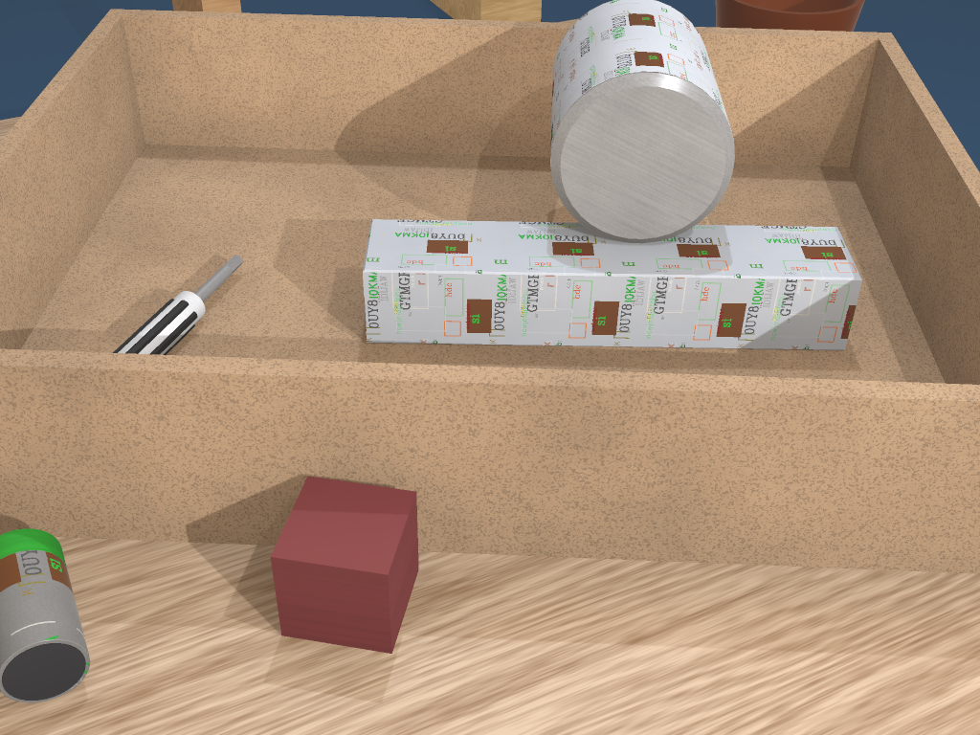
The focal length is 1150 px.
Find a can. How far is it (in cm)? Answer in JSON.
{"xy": [637, 123], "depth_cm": 45.3}
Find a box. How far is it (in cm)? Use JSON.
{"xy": [608, 286], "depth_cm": 47.1}
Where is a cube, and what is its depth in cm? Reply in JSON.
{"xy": [346, 564], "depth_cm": 34.5}
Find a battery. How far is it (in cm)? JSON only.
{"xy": [37, 619], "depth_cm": 33.9}
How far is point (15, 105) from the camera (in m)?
2.61
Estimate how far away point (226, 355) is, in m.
0.48
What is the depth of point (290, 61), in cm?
60.0
